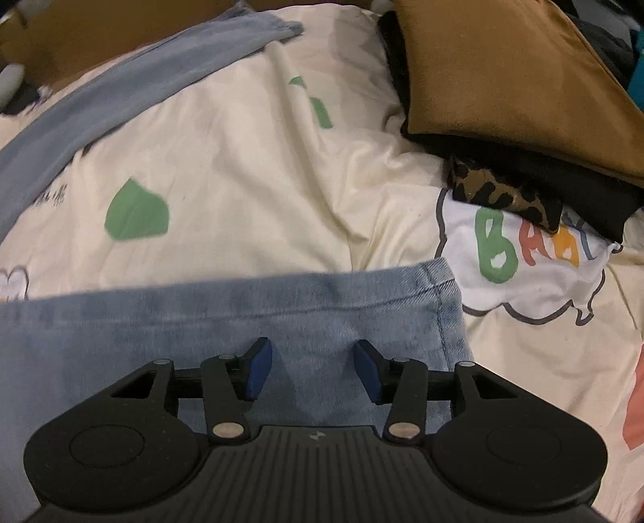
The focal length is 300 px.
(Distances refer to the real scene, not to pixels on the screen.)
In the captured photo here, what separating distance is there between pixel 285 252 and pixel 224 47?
29.0 centimetres

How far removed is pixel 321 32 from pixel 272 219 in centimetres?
26.9

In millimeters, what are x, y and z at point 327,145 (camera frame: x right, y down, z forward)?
(2, -90, 193)

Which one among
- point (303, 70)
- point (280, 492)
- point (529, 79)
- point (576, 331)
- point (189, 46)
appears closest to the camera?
point (280, 492)

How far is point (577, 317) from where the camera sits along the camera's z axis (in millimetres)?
147

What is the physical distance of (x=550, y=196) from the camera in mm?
151

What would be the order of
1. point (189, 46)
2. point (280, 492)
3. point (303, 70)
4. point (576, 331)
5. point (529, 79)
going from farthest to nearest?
1. point (189, 46)
2. point (303, 70)
3. point (576, 331)
4. point (529, 79)
5. point (280, 492)

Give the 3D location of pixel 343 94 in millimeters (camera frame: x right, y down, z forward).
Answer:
(16, -153, 219)

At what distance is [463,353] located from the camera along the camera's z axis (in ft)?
0.479

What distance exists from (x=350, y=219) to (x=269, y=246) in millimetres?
50

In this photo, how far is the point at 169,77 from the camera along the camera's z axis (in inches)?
10.02

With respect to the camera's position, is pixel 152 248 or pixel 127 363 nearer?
pixel 127 363

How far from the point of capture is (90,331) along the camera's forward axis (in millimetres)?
155

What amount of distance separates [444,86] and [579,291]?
0.523 ft

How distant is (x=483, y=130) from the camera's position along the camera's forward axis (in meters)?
0.138

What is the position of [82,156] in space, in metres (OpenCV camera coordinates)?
(-0.264, -0.131, 0.228)

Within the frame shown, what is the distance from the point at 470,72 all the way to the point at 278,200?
0.145 metres

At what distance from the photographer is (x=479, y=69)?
0.422 feet

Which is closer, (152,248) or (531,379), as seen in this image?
(531,379)

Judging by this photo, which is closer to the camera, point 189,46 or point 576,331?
point 576,331

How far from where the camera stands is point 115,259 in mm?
178

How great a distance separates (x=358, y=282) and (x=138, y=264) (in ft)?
0.477

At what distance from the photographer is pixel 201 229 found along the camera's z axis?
7.15 inches
